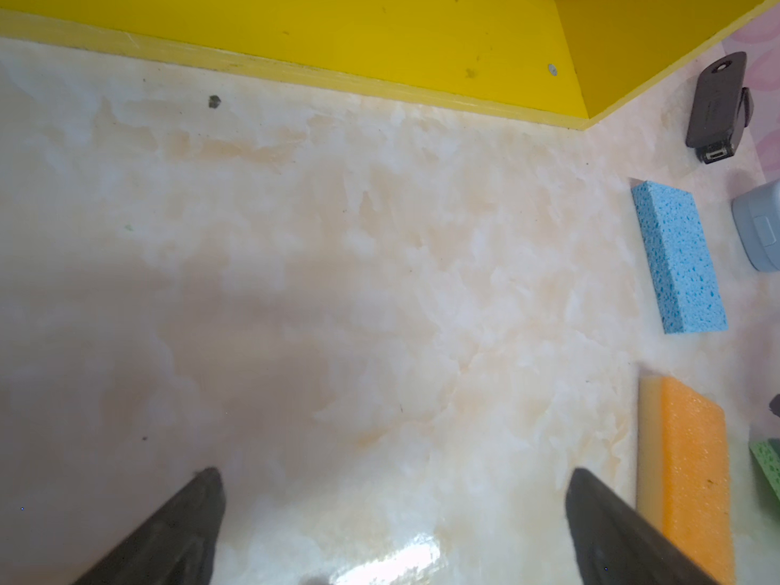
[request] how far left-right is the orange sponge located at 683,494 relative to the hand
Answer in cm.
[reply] 18.2 centimeters to the right
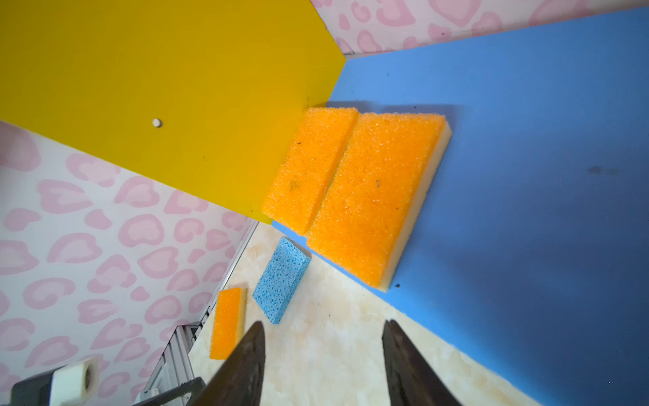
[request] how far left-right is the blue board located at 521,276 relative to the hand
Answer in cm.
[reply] 10.4 centimeters to the right
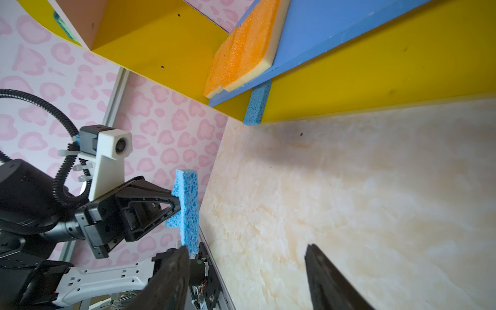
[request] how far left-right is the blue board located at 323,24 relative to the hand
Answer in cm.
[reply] 7.3 centimeters to the right
